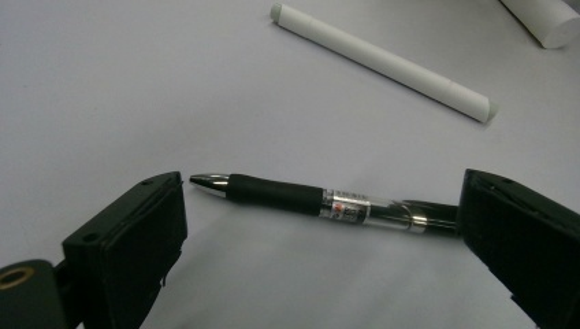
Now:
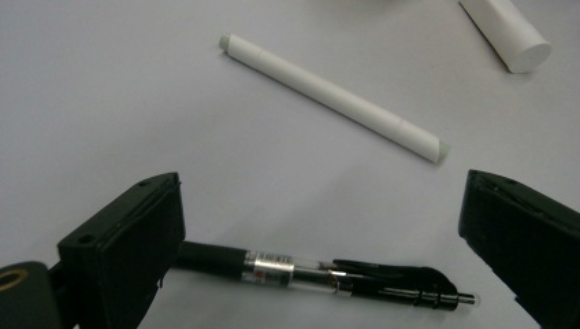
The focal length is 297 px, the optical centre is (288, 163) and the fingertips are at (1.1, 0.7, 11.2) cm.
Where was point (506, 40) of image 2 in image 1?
[538, 16]
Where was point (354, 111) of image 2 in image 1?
[405, 75]
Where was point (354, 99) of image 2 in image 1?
[405, 63]
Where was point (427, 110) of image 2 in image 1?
[470, 78]
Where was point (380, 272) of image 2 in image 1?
[451, 210]
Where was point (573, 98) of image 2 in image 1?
out of view
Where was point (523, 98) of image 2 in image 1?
[557, 70]
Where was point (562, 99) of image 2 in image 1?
out of view
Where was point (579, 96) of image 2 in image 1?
out of view
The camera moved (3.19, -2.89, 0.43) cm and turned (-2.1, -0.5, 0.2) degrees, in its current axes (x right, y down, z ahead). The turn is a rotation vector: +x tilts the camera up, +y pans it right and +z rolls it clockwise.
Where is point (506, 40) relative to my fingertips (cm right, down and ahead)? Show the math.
Match in image 1: (538, 16)
Lens distortion: small
Without the rotation = (538, 16) rotated by (2.1, 0.5, -0.2) degrees = (547, 0)
Disparity in x = 547 − 506 = 41 px
Pixels from centre = 547 − 288 = 259 px
Depth = (focal length × move right − pixels from centre × move ahead) ÷ disparity = (297 × 3.19 − 259 × 0.43) ÷ 41 = (947.43 − 111.37) ÷ 41 = 836.06 ÷ 41 = 20.4 cm
Right of the camera ≈ 15.2 cm
Down from the camera ≈ -8.6 cm
From the fingertips = (right, down, depth) − fingertips = (15.2, -8.6, 20.4) − (1.1, 0.7, 11.2) = (14.1, -9.3, 9.2) cm
Between the fingers? no
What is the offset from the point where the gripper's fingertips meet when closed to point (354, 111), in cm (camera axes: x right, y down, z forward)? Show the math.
Match in image 1: (405, 75)
Lens distortion: small
Without the rotation = (405, 75) rotated by (2.1, 0.5, -0.2) degrees = (409, 62)
Disparity in x = 409 − 354 = 55 px
Pixels from centre = 409 − 288 = 121 px
Depth = (focal length × move right − pixels from centre × move ahead) ÷ disparity = (297 × 3.19 − 121 × 0.43) ÷ 55 = (947.43 − 52.03) ÷ 55 = 895.4 ÷ 55 = 16.3 cm
Right of the camera = (x − centre x) × depth ÷ focal length = (354 − 288) × 16.3 ÷ 297 = 3.6 cm
Down from the camera = (y − centre y) × depth ÷ focal length = (111 − 163) × 16.3 ÷ 297 = -2.9 cm
From the fingertips = (right, down, depth) − fingertips = (3.6, -2.9, 16.3) − (1.1, 0.7, 11.2) = (2.5, -3.6, 5.1) cm
Between the fingers? no
